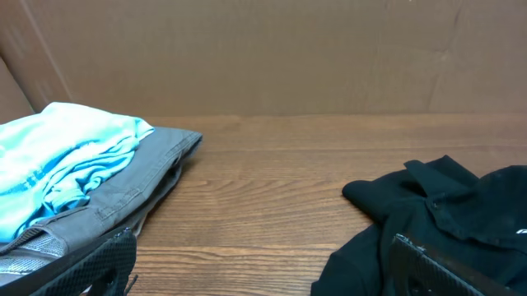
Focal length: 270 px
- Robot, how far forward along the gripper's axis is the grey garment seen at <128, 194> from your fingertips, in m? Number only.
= 0.166
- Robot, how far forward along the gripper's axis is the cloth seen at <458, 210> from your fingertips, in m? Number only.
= 0.183
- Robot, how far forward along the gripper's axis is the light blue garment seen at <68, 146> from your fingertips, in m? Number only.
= 0.205
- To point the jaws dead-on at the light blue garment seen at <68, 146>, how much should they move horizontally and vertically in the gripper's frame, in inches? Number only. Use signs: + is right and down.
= -8.9, 2.4
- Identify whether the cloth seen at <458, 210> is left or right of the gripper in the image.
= right
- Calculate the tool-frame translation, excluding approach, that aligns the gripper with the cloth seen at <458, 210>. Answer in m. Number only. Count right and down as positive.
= 0.233, 0.135
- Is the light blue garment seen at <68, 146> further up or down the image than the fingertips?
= Up
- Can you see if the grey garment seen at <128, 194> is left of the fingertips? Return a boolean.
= True
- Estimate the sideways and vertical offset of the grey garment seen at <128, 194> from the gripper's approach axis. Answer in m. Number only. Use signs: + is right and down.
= -0.147, 0.099
